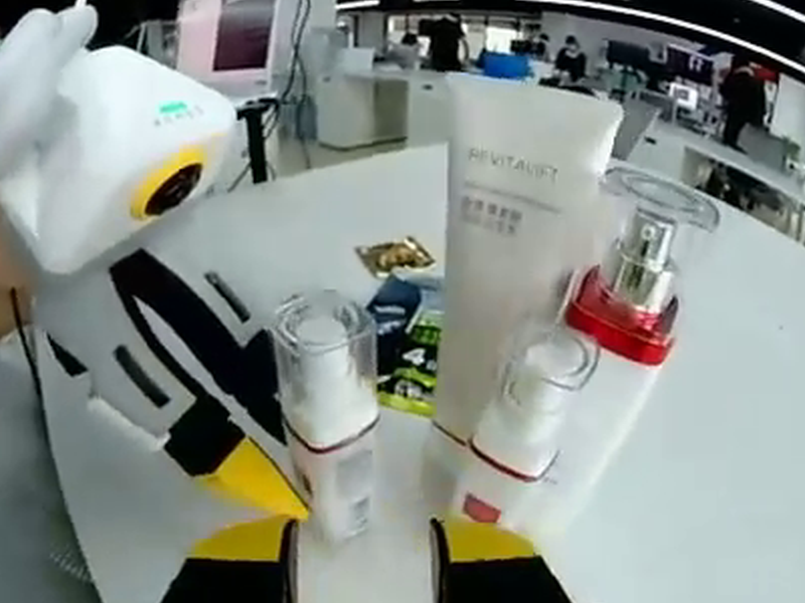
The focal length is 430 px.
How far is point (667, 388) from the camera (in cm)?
25.9
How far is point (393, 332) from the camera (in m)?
0.314
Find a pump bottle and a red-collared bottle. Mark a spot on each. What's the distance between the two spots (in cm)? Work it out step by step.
Pump bottle: at (329, 411), depth ≈ 13.2 cm
Red-collared bottle: at (624, 300), depth ≈ 11.2 cm
Gap across the image ≈ 9.6 cm
Depth gap = 13.2 − 11.2 = 2.0 cm
Straight-line distance = √(gap across the image² + depth gap²) = √(9.6² + 2.0²) = 9.8 cm
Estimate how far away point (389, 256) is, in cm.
41.7
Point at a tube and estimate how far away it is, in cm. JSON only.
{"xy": [514, 250], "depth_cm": 13.6}
